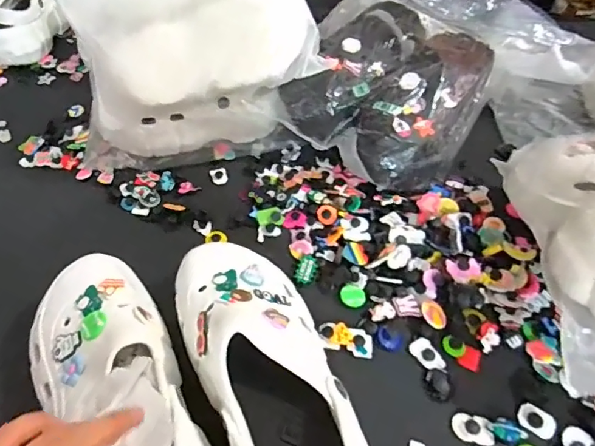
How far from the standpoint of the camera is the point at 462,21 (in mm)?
757

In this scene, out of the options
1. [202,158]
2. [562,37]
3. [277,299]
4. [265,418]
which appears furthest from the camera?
[562,37]

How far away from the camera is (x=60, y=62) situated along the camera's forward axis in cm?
75.7

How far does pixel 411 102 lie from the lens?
591mm

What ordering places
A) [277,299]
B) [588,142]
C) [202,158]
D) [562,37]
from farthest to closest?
[562,37]
[202,158]
[588,142]
[277,299]

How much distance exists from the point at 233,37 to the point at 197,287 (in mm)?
290

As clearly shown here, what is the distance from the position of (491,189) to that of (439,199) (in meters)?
0.072

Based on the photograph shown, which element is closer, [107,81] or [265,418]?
[265,418]

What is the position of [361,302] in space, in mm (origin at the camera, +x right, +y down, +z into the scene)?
(60, 78, 514)

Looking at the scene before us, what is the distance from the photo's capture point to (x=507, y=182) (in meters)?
0.543

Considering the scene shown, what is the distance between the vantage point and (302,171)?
2.040ft

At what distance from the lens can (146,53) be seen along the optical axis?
1.633 feet

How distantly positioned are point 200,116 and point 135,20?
0.489ft

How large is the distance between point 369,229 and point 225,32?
278 mm

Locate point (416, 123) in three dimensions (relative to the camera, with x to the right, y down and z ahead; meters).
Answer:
(0.134, -0.118, 0.582)

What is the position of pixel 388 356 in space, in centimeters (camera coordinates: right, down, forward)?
(8.0, 12.2, 48.8)

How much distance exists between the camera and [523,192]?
1.704ft

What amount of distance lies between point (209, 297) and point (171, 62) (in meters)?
0.272

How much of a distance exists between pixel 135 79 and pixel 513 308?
1.474 feet

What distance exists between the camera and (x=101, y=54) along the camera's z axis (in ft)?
1.575

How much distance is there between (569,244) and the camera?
43.6 centimetres

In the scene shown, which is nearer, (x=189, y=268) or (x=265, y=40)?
(x=189, y=268)
